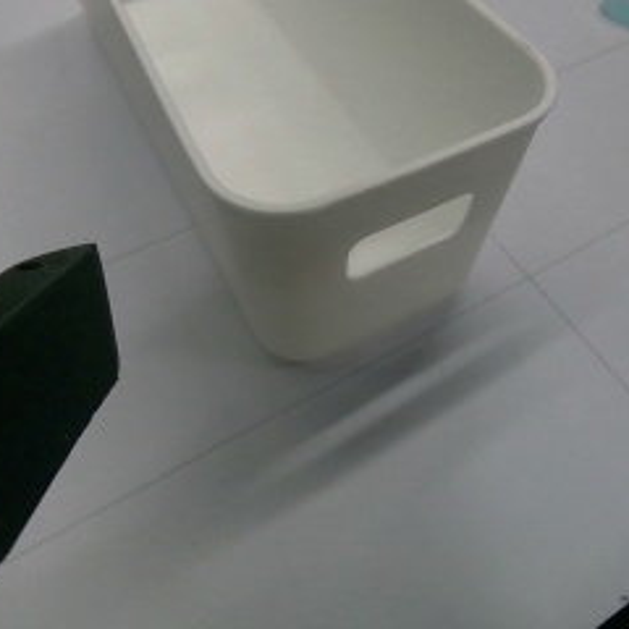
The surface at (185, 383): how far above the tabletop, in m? Approx. 0.000 metres
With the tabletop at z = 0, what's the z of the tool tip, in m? Approx. 0.101 metres
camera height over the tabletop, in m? Approx. 0.192 metres
